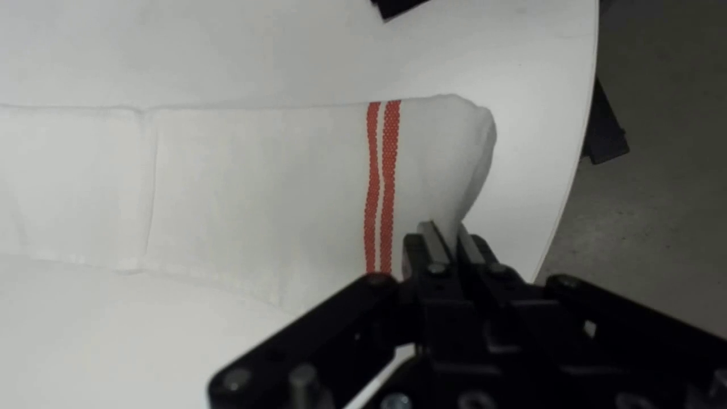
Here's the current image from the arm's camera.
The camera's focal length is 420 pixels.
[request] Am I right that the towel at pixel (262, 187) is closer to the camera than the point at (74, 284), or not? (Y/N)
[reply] Y
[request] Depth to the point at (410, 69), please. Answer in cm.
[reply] 30.7 centimeters
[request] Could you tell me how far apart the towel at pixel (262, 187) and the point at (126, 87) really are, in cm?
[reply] 16.2 centimeters
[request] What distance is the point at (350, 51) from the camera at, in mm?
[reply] 316 millimeters
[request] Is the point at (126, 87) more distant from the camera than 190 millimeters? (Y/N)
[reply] Y
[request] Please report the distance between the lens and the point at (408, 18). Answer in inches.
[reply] 12.0 inches
